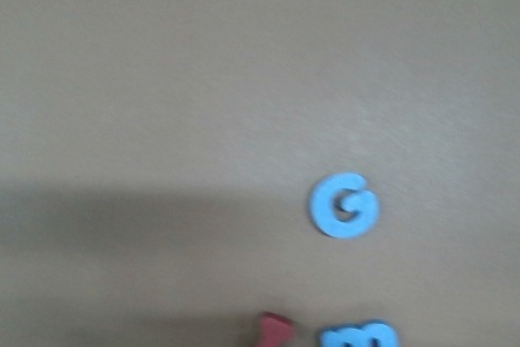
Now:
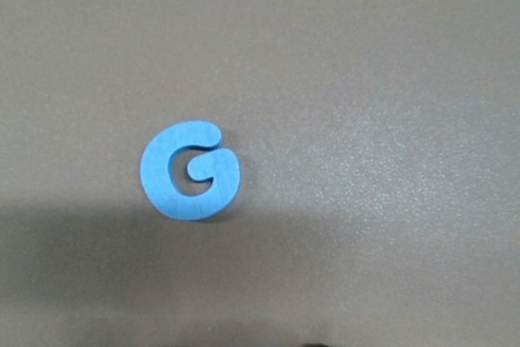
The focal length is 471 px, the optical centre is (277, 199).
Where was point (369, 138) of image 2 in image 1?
[456, 181]
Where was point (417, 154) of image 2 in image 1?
[487, 191]
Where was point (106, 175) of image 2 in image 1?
[289, 208]
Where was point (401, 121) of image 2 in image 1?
[477, 170]
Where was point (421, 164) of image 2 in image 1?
[489, 197]
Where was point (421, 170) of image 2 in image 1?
[489, 201]
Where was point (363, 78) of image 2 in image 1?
[453, 142]
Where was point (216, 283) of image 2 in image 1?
[360, 275]
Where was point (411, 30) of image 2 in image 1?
[484, 110]
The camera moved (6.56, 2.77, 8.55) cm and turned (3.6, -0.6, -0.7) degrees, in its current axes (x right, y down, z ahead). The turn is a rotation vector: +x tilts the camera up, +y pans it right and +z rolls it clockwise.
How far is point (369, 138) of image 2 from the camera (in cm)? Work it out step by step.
Same point in image 1: (456, 181)
Lens distortion: small
Without the rotation = (456, 181) rotated by (-3.6, 0.6, 0.7) degrees = (462, 213)
Parallax in x = 462 - 369 = 93 px
Pixels from centre = 462 - 277 = 185 px
Depth = (focal length × move right - pixels from centre × move ahead) / parallax = (471 × 6.56 - 185 × 8.55) / 93 = (3089.76 - 1581.75) / 93 = 1508.01 / 93 = 16.2 cm
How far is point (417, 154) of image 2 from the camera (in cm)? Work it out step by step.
Same point in image 1: (487, 191)
Lens distortion: small
Without the rotation = (487, 191) rotated by (-3.6, 0.6, 0.7) degrees = (493, 223)
Parallax in x = 493 - 417 = 76 px
Pixels from centre = 493 - 277 = 216 px
Depth = (focal length × move right - pixels from centre × move ahead) / parallax = (471 × 6.56 - 216 × 8.55) / 76 = (3089.76 - 1846.8) / 76 = 1242.96 / 76 = 16.4 cm
